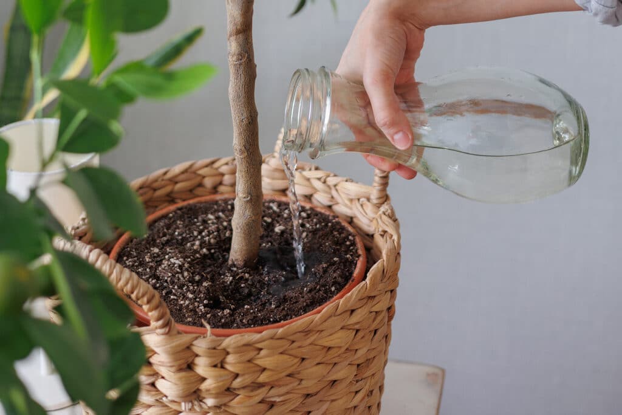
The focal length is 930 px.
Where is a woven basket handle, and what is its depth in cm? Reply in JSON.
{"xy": [125, 283], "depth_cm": 58.7}
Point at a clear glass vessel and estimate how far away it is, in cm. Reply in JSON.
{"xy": [452, 129], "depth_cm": 70.0}
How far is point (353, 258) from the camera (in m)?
0.749
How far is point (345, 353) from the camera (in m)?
0.661
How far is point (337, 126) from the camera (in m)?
0.685
